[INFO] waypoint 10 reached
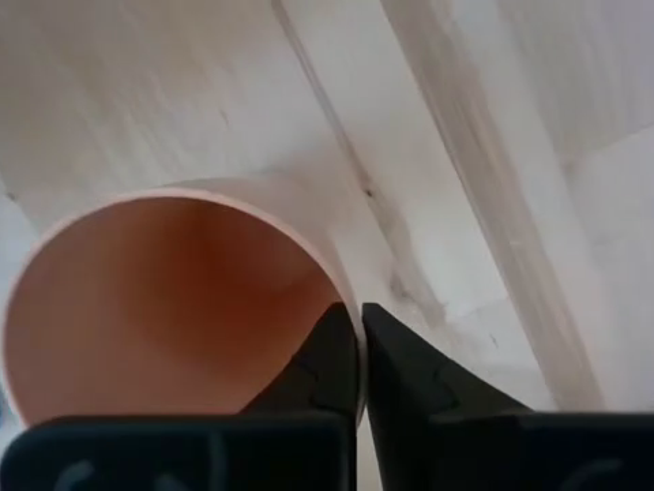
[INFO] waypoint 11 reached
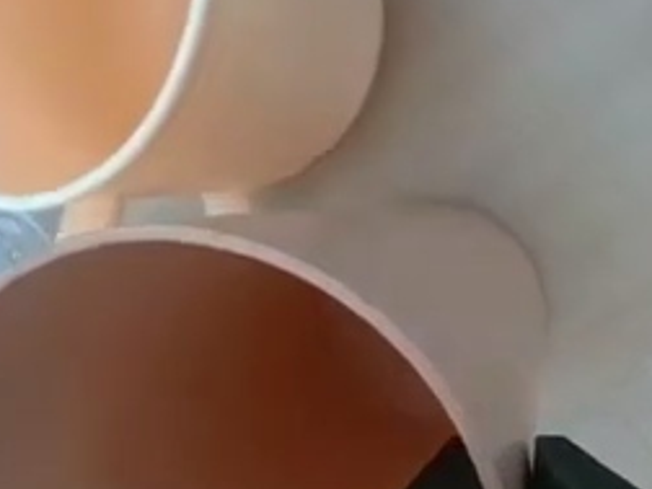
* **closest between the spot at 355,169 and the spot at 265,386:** the spot at 265,386
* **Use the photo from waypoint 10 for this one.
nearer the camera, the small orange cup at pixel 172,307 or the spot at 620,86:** the small orange cup at pixel 172,307
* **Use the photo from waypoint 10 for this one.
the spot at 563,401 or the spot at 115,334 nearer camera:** the spot at 115,334
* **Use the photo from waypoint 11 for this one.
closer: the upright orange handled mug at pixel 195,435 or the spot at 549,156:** the upright orange handled mug at pixel 195,435
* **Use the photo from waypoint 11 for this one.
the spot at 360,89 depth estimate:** 20.9 cm
